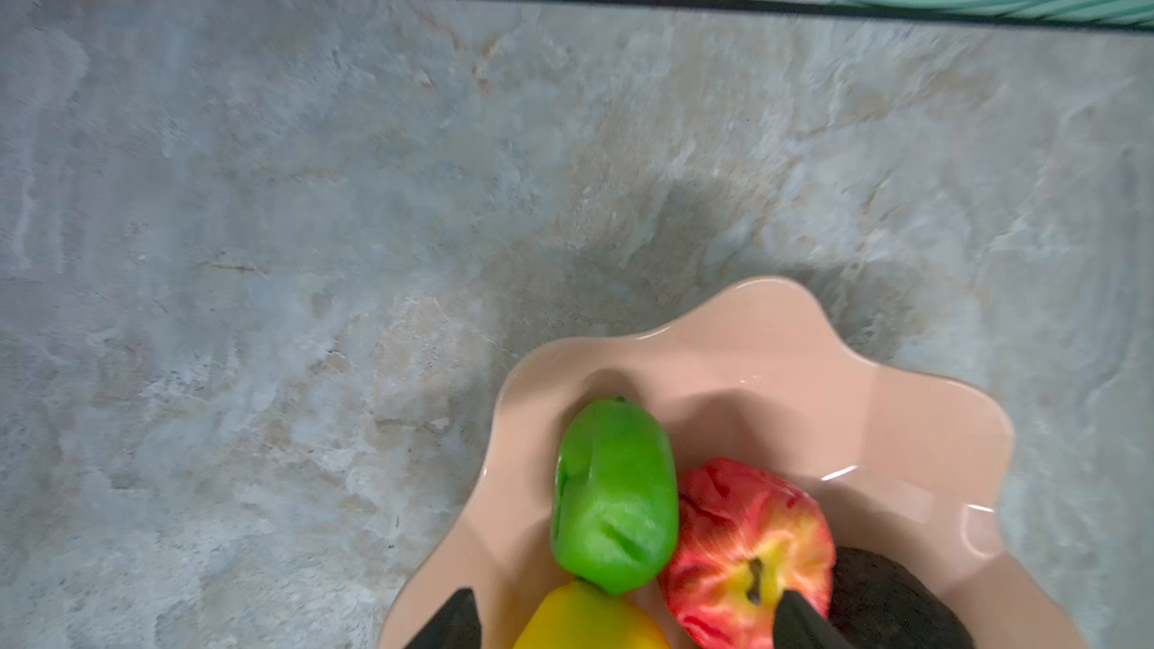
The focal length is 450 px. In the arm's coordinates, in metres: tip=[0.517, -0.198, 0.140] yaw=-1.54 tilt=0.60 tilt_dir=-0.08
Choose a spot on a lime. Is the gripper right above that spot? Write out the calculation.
Lime: pixel (615, 496)
Where the gripper would land: (608, 541)
Offset right in the picture ≈ 0.002 m
Offset up in the picture ≈ 0.014 m
Picture right, in the arm's axes = (cos(yaw), sin(yaw)) = (cos(-1.54), sin(-1.54)) = (0.031, -1.000)
Picture up, in the arm's axes = (-sin(yaw), cos(yaw)) = (1.000, 0.031)
Move = offset right × picture right + offset up × picture up = 0.002 × (0.031, -1.000) + 0.014 × (1.000, 0.031) = (0.014, -0.002) m
New position = tip + move = (0.517, -0.198) + (0.014, -0.002) = (0.531, -0.200) m
Length of the move = √(0.014² + (-0.002)²) = 0.014 m
Lined up (within 0.02 m)? 0.014 < 0.02, so yes
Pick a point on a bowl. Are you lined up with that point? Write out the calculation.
Bowl: pixel (755, 331)
Where the gripper would land: (608, 541)
Offset right in the picture ≈ 0.060 m
Offset up in the picture ≈ 0.070 m
Picture right, in the arm's axes = (cos(yaw), sin(yaw)) = (cos(-1.54), sin(-1.54)) = (0.031, -1.000)
Picture up, in the arm's axes = (-sin(yaw), cos(yaw)) = (1.000, 0.031)
Move = offset right × picture right + offset up × picture up = 0.060 × (0.031, -1.000) + 0.070 × (1.000, 0.031) = (0.072, -0.058) m
New position = tip + move = (0.517, -0.198) + (0.072, -0.058) = (0.589, -0.256) m
Length of the move = √(0.072² + (-0.058)²) = 0.092 m
Lined up (within 0.02 m)? 0.092 ≥ 0.02, so no
